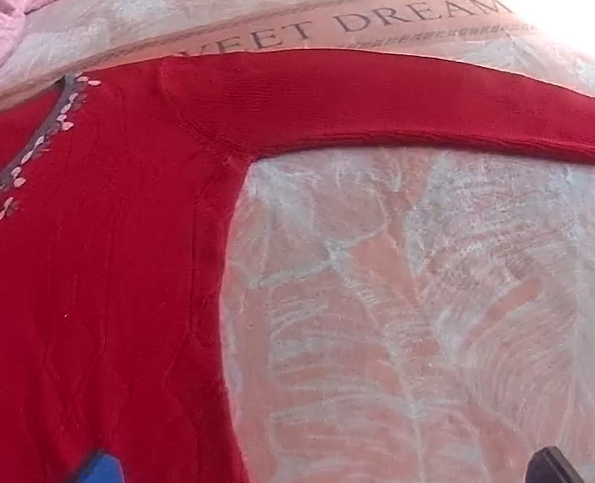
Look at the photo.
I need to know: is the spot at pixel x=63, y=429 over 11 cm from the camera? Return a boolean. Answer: true
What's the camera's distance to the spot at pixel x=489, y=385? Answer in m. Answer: Around 0.242 m.
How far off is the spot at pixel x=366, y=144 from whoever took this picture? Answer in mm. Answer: The camera is 358 mm from the spot at pixel x=366, y=144.
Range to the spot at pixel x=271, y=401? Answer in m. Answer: Depth: 0.251 m.
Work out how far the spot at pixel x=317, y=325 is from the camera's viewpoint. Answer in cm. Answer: About 27.6 cm.
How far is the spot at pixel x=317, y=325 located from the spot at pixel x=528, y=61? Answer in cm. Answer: Looks like 33.7 cm.
